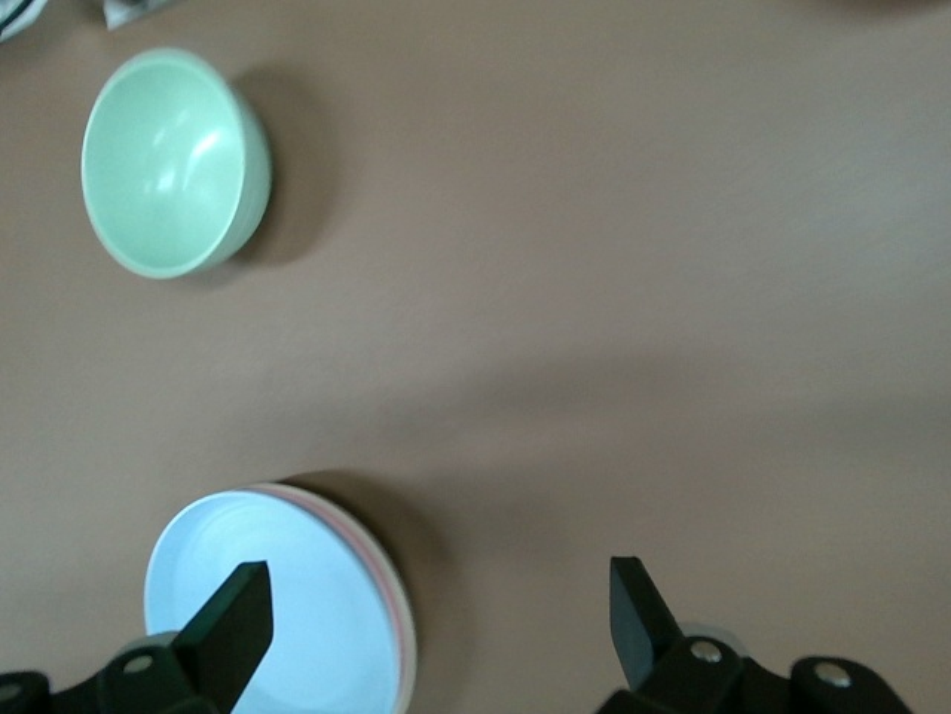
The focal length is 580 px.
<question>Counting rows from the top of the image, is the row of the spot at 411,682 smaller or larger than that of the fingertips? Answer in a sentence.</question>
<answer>The row number is larger for the spot at 411,682.</answer>
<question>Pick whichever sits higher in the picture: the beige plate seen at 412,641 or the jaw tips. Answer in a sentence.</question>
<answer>The jaw tips are higher in the picture.</answer>
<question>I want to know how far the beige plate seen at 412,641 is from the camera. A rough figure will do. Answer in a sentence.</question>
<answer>The camera is 36cm from the beige plate seen at 412,641.</answer>
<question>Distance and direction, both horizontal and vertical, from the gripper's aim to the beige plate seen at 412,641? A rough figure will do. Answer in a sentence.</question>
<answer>The move is 3cm to the left and 14cm down.</answer>
